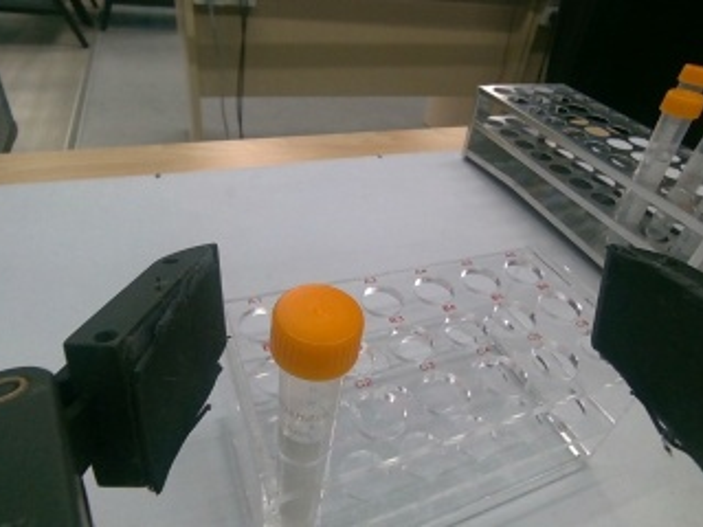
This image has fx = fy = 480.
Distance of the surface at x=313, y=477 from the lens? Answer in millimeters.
I'd estimate 129 millimeters.
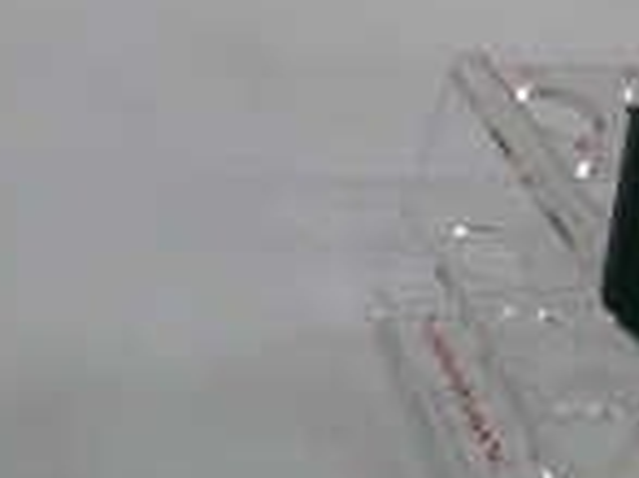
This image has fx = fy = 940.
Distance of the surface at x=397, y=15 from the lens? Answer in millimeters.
I'd estimate 349 millimeters.
